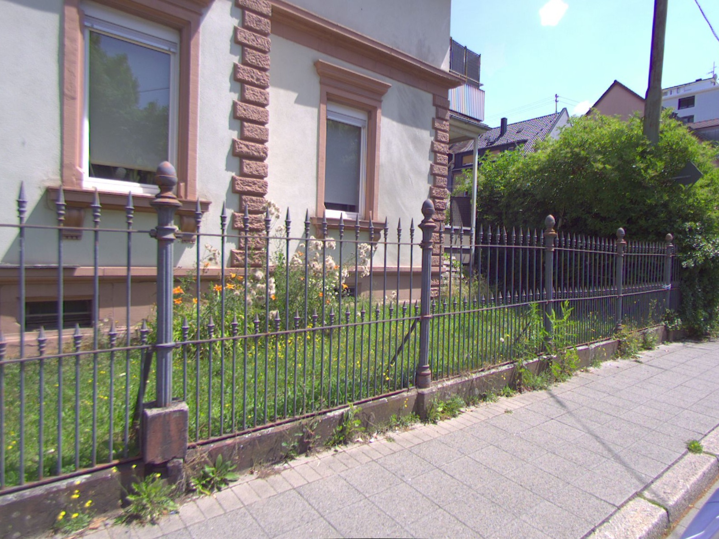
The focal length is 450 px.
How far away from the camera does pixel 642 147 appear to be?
8353 mm

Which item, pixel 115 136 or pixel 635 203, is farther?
pixel 635 203

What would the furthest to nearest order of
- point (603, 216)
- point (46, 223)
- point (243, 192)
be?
point (603, 216), point (243, 192), point (46, 223)

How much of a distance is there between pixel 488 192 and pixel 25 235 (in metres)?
10.8

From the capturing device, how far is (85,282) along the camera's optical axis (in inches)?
195

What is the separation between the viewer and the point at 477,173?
11684 millimetres

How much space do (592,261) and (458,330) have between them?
5118mm

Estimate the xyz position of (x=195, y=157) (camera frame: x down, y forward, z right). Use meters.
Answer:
(-1.34, 5.60, -2.03)

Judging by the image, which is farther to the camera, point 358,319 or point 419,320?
point 419,320

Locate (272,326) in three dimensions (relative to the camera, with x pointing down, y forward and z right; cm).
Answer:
(62, 509, -98)

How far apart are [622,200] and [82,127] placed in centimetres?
899

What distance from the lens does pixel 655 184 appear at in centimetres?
848

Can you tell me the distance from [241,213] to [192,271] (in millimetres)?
1128

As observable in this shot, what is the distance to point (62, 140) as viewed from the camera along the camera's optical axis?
478 centimetres

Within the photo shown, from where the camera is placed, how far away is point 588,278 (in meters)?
10.1

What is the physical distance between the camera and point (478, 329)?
6.15 m

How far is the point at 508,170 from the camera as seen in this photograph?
12858 mm

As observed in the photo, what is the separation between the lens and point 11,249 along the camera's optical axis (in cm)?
458

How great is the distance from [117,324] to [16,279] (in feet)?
3.38

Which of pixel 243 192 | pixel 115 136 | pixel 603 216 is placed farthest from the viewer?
pixel 603 216

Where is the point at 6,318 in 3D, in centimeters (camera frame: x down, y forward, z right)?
(46, 455, -349)

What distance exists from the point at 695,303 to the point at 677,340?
3.49 feet

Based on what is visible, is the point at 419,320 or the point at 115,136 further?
the point at 419,320
